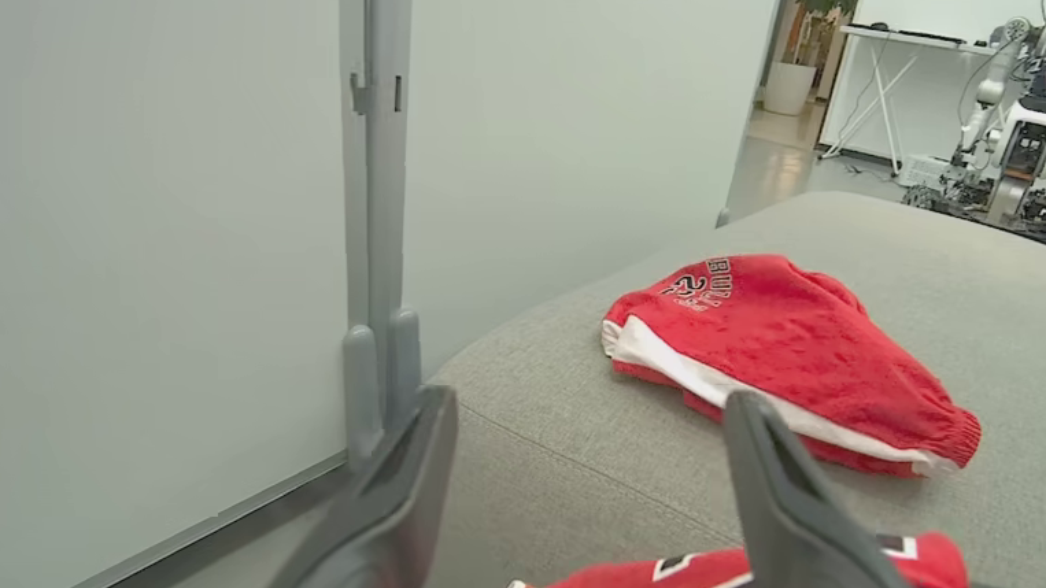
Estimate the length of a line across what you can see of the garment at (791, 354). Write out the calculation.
True size ≈ 24.2 cm
Endpoints: (635, 292), (979, 429)
Size in pixels = sqrt((979 - 635)^2 + (429 - 292)^2) = 370 px
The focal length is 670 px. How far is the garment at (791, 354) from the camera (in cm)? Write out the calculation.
Depth = focal length * true size / size in pixels = 670 * 24.2 / 370 = 43.8 cm
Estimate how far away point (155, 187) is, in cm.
50.6
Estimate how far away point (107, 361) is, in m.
0.524
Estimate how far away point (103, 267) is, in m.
0.496
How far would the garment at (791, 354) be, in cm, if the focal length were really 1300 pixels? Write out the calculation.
Depth = focal length * true size / size in pixels = 1300 * 24.2 / 370 = 85.0 cm
